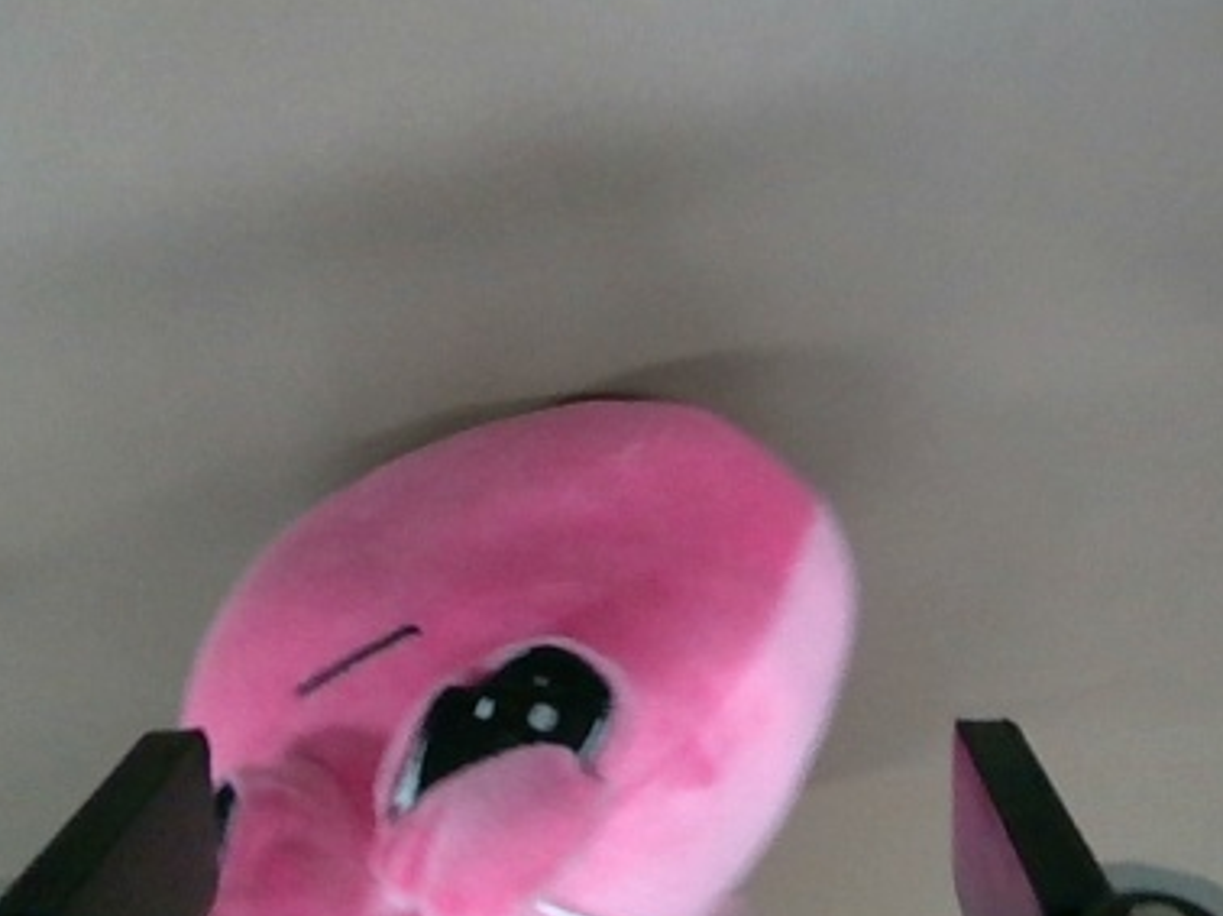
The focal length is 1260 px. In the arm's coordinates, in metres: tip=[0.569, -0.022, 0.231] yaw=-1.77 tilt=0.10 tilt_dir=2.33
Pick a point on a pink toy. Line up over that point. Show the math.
Pink toy: at (596, 606)
Going straight down, the gripper lands at: (670, 330)
Offset right in the picture ≈ -0.011 m
Offset up in the picture ≈ -0.034 m
Picture right, in the arm's axes = (cos(yaw), sin(yaw)) = (cos(-1.77), sin(-1.77)) = (-0.198, -0.980)
Picture up, in the arm's axes = (-sin(yaw), cos(yaw)) = (0.980, -0.198)
Move = offset right × picture right + offset up × picture up = -0.011 × (-0.198, -0.980) + (-0.034) × (0.980, -0.198) = (-0.031, 0.018) m
Target = tip + move = (0.569, -0.022) + (-0.031, 0.018) = (0.538, -0.004) m
Distance to move = √((-0.031)² + 0.018²) = 0.036 m
Lined up before moving (within 0.02 m)? 0.036 ≥ 0.02, so no
